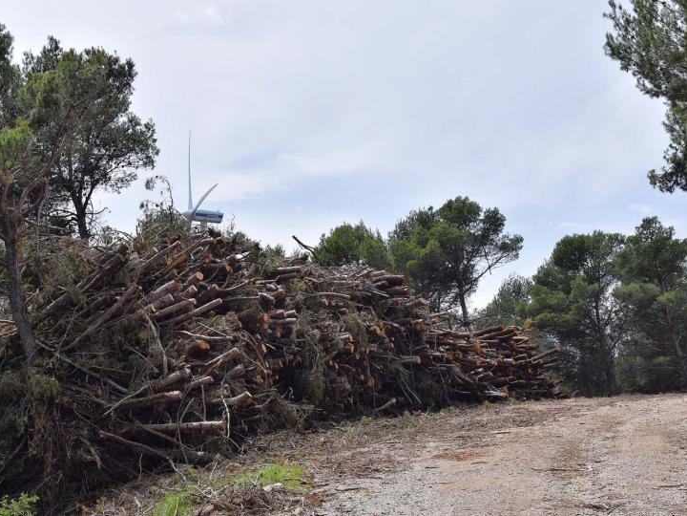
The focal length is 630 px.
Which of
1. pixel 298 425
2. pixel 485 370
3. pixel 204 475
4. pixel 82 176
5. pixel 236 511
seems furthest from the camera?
pixel 82 176

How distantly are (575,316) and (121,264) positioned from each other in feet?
68.8

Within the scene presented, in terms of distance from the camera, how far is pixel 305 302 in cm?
926

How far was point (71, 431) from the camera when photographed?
5.53 metres

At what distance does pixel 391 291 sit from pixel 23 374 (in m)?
6.39

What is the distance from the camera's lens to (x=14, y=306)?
6230 millimetres

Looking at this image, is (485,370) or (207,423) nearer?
(207,423)

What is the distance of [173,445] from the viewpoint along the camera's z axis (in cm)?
603

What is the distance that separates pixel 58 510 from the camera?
5367 millimetres

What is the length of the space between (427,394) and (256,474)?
20.1 feet

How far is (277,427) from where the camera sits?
7.39 metres

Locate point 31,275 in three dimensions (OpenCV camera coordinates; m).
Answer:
(-3.64, 0.21, 7.13)

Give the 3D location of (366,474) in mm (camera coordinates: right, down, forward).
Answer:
(184, 1733, 5058)

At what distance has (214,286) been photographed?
7.58 metres

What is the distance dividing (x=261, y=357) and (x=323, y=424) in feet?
4.83

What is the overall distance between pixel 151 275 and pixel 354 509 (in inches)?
160

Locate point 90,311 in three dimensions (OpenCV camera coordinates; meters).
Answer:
(-2.64, 0.56, 6.40)

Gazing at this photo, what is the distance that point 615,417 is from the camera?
7.85 meters

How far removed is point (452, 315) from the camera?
13.4m

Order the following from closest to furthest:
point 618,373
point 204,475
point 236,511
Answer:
point 236,511 → point 204,475 → point 618,373

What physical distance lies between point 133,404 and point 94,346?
739 mm

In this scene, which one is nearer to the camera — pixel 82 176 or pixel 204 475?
pixel 204 475
